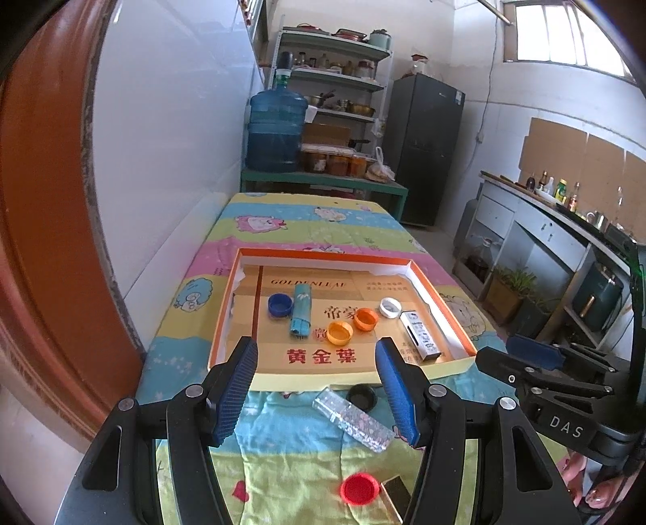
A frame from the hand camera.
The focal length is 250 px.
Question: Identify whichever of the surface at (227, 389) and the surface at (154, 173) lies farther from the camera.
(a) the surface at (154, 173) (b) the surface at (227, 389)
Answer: a

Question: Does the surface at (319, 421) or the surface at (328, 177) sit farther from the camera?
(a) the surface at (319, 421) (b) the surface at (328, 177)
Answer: b

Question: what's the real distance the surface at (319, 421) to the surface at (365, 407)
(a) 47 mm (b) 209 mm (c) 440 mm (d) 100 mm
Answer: a

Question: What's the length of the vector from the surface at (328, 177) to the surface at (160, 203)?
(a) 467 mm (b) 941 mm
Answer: b

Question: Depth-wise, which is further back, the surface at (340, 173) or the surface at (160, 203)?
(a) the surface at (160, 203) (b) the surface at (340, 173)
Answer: b

